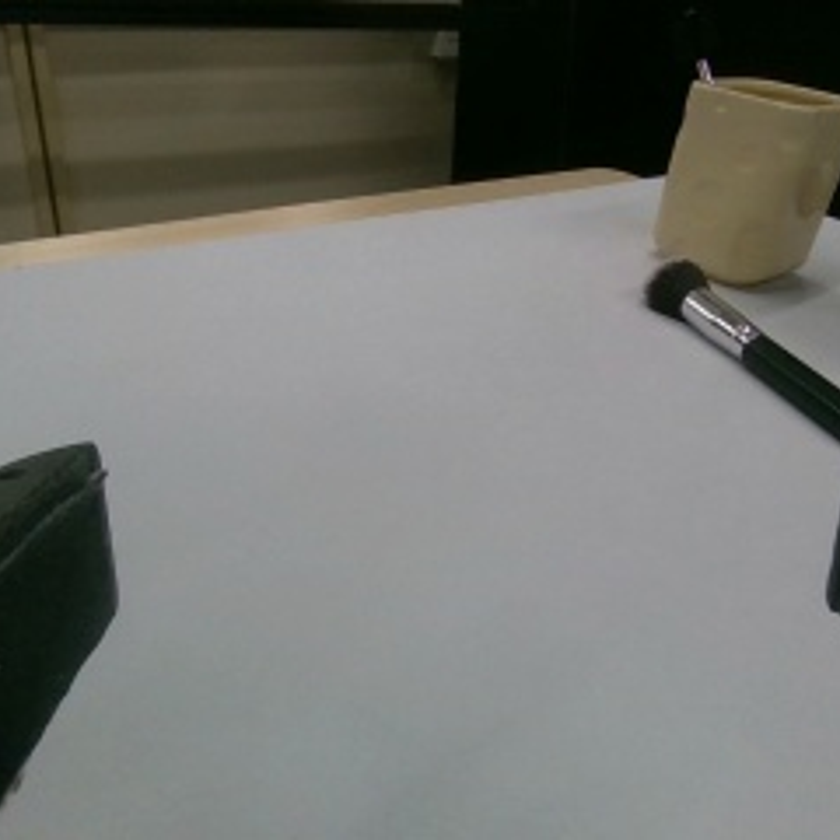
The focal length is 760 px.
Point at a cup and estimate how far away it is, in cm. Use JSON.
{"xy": [764, 145], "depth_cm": 42.8}
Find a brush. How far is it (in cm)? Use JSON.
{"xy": [680, 299], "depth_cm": 41.9}
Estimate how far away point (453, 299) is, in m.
0.424
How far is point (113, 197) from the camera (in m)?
1.524
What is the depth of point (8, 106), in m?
1.325
